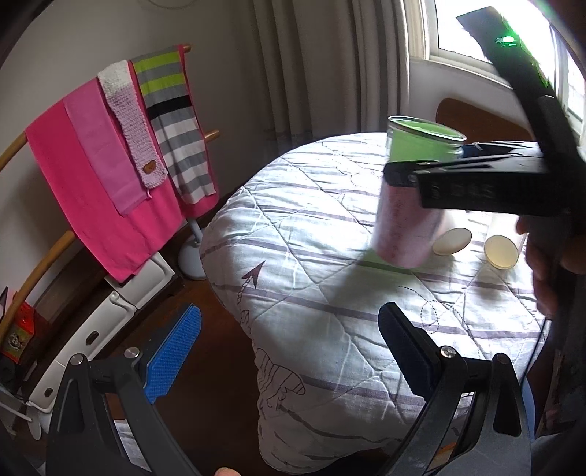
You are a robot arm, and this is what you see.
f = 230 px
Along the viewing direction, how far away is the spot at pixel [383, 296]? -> It's roughly 20.0 cm from the lens.
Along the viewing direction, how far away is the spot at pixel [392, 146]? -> It's roughly 14.7 cm from the lens.
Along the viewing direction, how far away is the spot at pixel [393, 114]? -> It's roughly 74.7 cm from the lens.
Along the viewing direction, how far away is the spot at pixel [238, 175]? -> It's roughly 139.6 cm from the lens.
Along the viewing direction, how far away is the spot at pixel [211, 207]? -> It's roughly 103.6 cm from the lens.
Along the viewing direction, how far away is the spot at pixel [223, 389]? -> It's roughly 73.3 cm from the lens.
